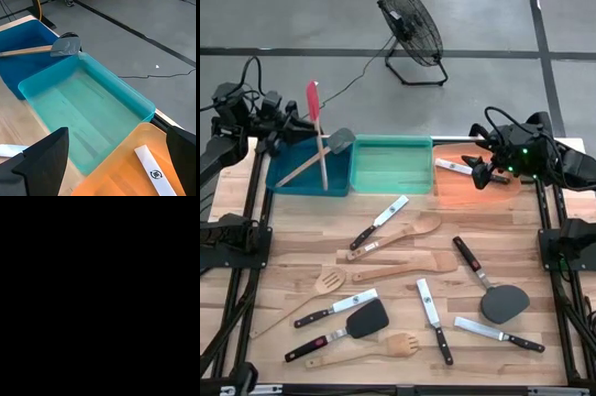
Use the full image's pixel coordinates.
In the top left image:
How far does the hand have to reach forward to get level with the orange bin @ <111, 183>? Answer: About 173 mm.
